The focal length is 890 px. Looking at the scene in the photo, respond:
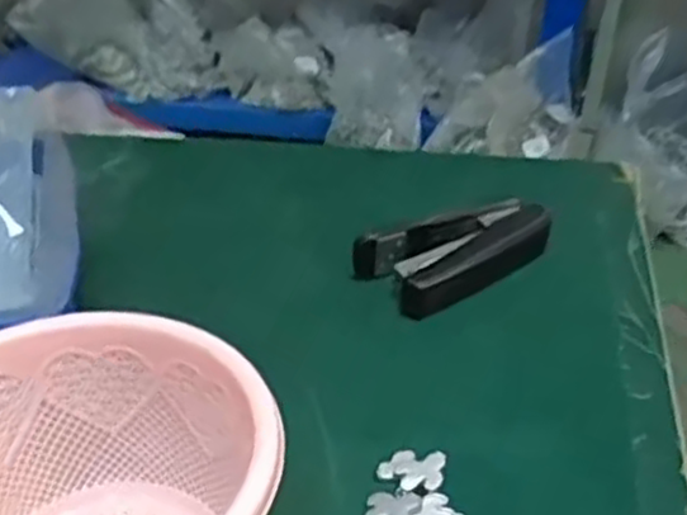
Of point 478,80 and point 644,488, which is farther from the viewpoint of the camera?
point 478,80

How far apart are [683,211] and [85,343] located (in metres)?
1.84

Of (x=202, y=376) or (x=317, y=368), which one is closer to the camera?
(x=202, y=376)

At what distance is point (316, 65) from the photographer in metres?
2.14

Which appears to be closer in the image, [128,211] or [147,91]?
[128,211]

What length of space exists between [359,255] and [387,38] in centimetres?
163.6

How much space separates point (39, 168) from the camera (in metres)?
0.51

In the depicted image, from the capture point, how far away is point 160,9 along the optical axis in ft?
6.93

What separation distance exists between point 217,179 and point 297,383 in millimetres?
188

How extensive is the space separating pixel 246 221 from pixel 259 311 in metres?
0.08

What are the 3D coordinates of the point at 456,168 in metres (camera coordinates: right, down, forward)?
(0.082, -0.064, 0.645)

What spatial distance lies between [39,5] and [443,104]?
932mm

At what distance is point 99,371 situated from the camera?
373 millimetres

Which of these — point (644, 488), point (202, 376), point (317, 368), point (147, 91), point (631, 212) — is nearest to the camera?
point (202, 376)

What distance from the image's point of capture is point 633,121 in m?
2.00

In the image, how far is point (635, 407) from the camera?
17.10 inches

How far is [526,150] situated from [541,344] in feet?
5.14

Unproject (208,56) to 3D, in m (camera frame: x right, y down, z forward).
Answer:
(-0.308, -0.458, 2.116)

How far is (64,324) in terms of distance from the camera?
358mm

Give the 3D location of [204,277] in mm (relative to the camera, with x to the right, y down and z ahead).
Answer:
(-84, 13, 547)

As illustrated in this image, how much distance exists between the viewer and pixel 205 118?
2.16 meters

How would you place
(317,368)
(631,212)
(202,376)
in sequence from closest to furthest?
1. (202,376)
2. (317,368)
3. (631,212)

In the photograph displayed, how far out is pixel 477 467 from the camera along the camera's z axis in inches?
16.12
